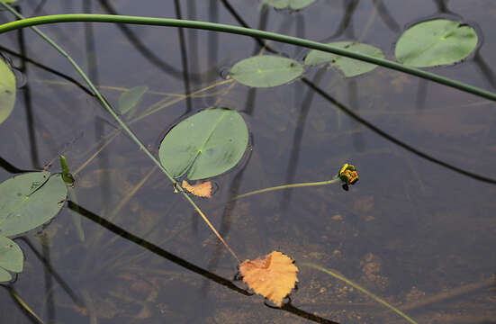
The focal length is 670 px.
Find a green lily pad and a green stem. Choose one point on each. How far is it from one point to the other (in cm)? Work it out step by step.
Green lily pad: pixel (204, 144), depth ≈ 63.0 cm
Green stem: pixel (285, 187), depth ≈ 62.3 cm
Offset across the image ≈ 8.6 cm
Depth offset = 63.0 − 62.3 = 0.7 cm
Straight-line distance = √(offset across the image² + depth offset²) = √(8.6² + 0.7²) = 8.6 cm
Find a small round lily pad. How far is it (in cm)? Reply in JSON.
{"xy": [436, 43], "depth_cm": 71.2}
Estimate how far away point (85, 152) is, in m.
0.66
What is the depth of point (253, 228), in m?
0.60
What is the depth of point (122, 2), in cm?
83.1
